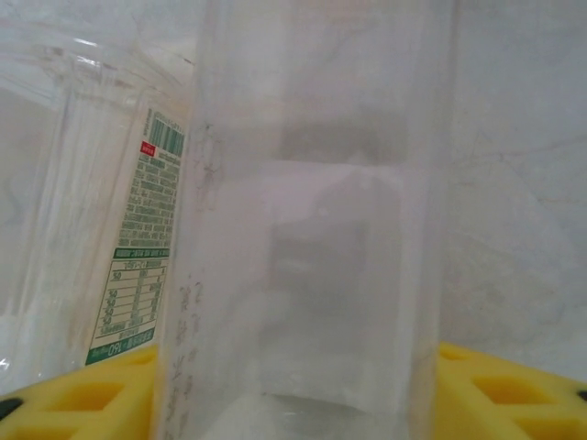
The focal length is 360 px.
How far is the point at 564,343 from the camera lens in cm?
10.3

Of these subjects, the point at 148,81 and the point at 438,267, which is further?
the point at 148,81

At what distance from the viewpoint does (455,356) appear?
3.04 inches

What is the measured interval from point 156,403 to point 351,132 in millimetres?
98

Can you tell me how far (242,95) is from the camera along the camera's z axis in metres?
0.135

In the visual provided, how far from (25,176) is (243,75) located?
0.108 meters

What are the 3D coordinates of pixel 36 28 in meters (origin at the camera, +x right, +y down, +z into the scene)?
(-0.117, -0.089, 0.166)

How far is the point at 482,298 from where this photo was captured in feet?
0.360

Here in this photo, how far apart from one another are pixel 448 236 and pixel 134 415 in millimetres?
97

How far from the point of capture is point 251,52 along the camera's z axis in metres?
0.137

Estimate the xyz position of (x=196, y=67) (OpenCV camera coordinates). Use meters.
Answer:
(-0.037, -0.061, 0.142)

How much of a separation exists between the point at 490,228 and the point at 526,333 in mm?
32

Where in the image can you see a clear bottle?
(303,229)

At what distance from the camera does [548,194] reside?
0.108m

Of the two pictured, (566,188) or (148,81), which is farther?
(148,81)

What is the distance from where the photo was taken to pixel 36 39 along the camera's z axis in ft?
0.542

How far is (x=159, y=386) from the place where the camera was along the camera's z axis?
2.97 inches

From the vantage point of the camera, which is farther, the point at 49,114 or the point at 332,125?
the point at 49,114
